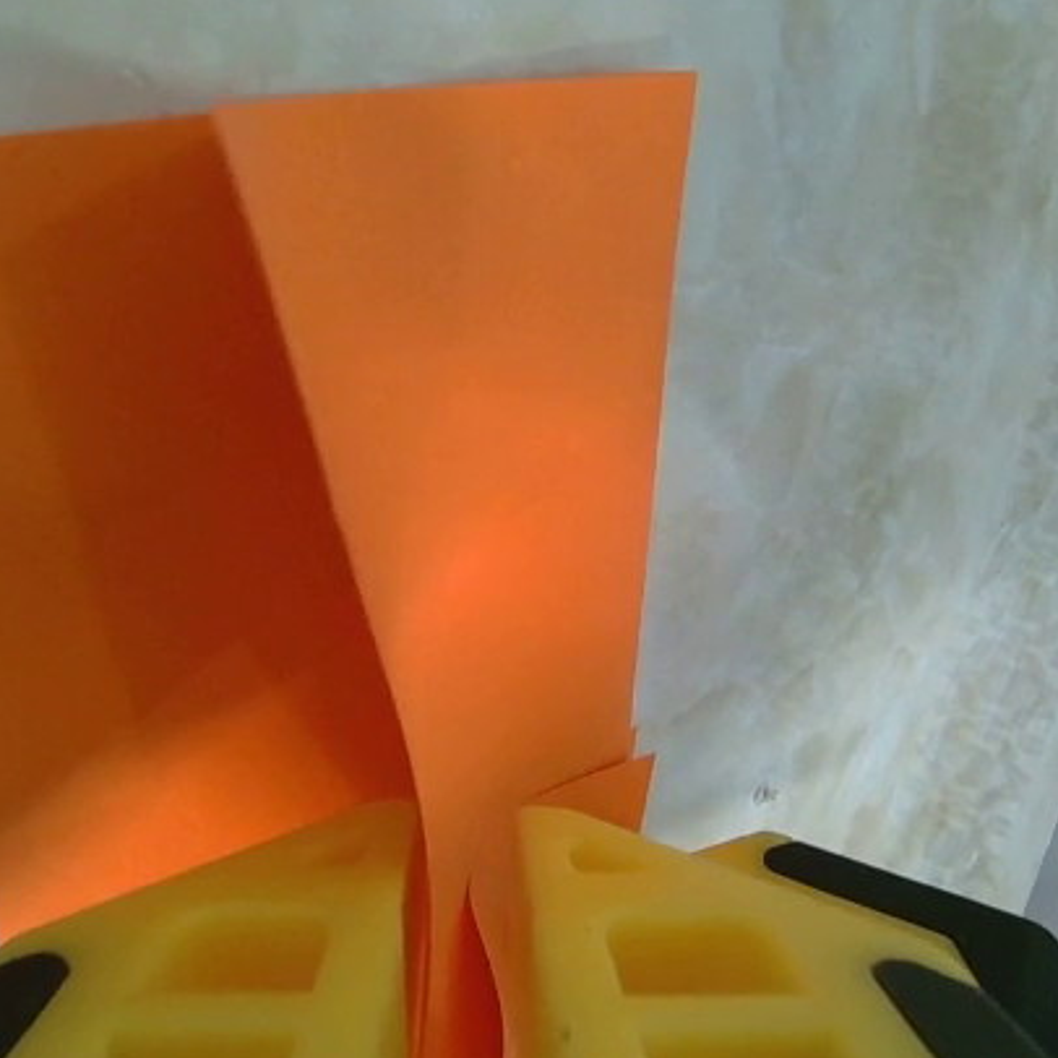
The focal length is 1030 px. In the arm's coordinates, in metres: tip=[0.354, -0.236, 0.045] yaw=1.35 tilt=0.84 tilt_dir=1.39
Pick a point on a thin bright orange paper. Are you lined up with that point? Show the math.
Thin bright orange paper: at (246, 415)
Spot straight below the gripper: (299, 735)
Error right in the image ≈ -0.002 m
Error up in the image ≈ 0.036 m
Image right, in the arm's axes = (cos(yaw), sin(yaw)) = (cos(1.35), sin(1.35)) = (0.219, 0.976)
Image up, in the arm's axes = (-sin(yaw), cos(yaw)) = (-0.976, 0.219)
Move = error right * image right + error up * image up = -0.002 * (0.219, 0.976) + 0.036 * (-0.976, 0.219) = (-0.036, 0.006) m
Target = tip + move = (0.354, -0.236) + (-0.036, 0.006) = (0.318, -0.230) m
Distance to move = sqrt((-0.036)^2 + 0.006^2) = 0.036 m
Lined up (within 0.02 m)? 0.036 >= 0.02, so no
